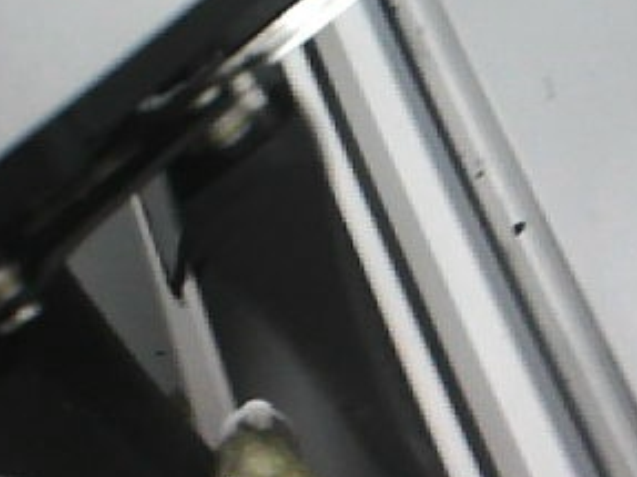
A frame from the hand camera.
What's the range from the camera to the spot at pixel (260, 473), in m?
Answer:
Its depth is about 0.132 metres.
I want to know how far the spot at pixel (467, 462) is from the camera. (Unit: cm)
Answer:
Maybe 36.3 centimetres.
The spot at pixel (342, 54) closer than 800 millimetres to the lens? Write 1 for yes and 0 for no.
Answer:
1
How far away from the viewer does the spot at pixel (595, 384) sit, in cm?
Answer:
Depth: 27.6 centimetres.
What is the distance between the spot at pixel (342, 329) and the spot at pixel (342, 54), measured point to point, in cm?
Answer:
The distance is about 23.9 centimetres.
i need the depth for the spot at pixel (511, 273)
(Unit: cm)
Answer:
Somewhere near 30.8 centimetres.
